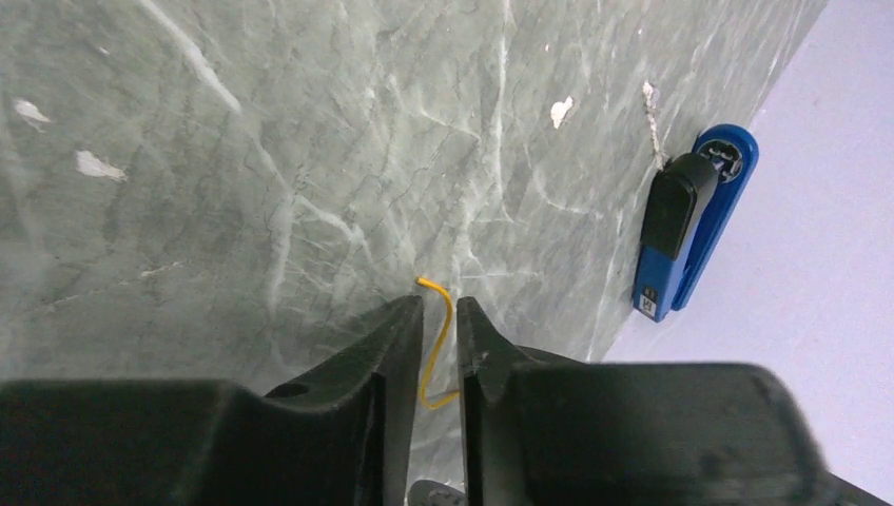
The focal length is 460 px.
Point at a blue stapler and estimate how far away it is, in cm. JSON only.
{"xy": [699, 183], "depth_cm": 25.5}
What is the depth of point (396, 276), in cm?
14.0
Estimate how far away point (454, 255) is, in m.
0.16
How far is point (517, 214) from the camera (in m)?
0.17
